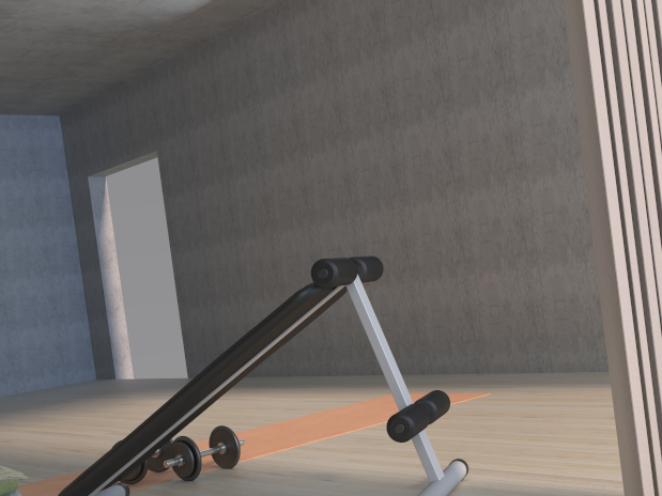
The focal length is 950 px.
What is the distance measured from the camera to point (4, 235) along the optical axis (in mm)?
9693

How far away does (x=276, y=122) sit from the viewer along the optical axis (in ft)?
23.8

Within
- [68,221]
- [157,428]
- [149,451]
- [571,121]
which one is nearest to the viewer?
[157,428]

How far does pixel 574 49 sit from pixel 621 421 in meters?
0.51

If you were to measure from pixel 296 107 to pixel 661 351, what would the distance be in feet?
19.5

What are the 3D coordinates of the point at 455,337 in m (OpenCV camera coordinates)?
(0.79, 0.57, 5.96)

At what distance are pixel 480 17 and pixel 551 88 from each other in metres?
0.68

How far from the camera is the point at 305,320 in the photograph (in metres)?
2.97

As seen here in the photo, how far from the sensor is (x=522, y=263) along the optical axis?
18.0ft

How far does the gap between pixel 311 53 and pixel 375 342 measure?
440 cm

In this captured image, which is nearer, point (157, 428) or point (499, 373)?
point (157, 428)

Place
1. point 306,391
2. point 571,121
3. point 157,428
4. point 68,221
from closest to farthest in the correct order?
point 157,428, point 571,121, point 306,391, point 68,221

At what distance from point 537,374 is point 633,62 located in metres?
4.27

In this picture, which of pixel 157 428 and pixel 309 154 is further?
pixel 309 154

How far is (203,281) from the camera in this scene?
8.26 meters

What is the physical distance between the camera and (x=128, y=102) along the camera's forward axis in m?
9.01

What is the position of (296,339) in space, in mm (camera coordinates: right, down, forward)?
(-259, 702, 7278)

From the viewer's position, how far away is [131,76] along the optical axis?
8.84m

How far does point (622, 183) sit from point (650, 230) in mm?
88

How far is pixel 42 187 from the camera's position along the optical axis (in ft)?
32.8

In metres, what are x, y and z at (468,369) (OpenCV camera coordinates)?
(0.87, 0.76, 5.88)

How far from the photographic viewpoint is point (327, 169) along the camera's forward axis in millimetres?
6825
